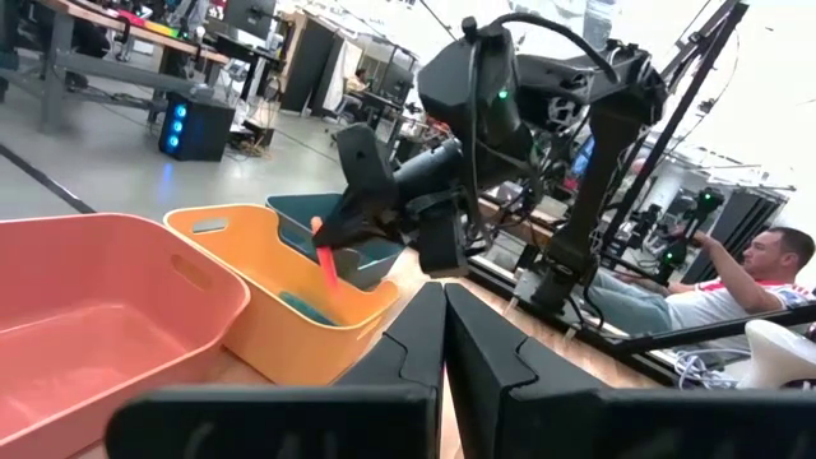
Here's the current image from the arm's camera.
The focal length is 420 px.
Operator check: the orange bin located at (301, 351) left or right of TCP?
(A) left (B) right
=> (A)
Approach-axis distance from fingertips to the orange bin located at (301, 351), please.
(A) 10.2 centimetres (B) 27.0 centimetres (C) 16.6 centimetres (D) 43.8 centimetres
=> (C)
